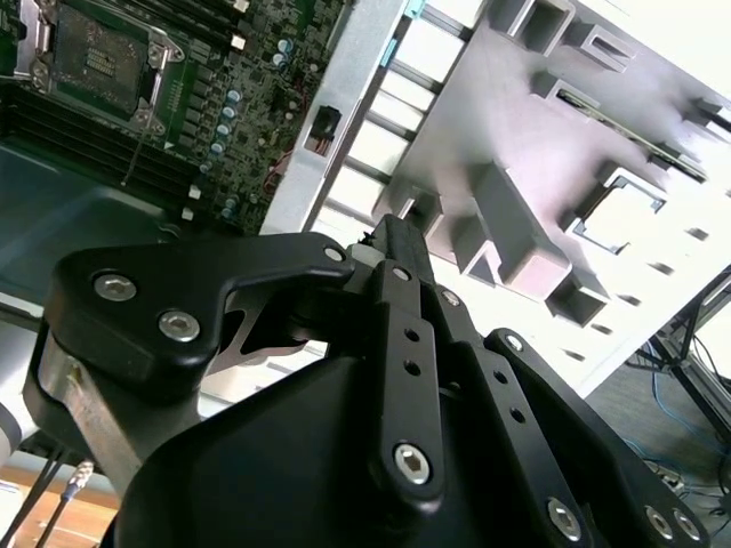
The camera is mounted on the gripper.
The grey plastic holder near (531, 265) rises 14 cm from the table.
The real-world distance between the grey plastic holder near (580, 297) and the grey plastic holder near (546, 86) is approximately 19 cm.
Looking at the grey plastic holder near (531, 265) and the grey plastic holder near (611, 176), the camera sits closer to the grey plastic holder near (531, 265).
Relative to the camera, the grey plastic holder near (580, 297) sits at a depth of 40 cm.
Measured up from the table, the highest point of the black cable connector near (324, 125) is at 17 cm.
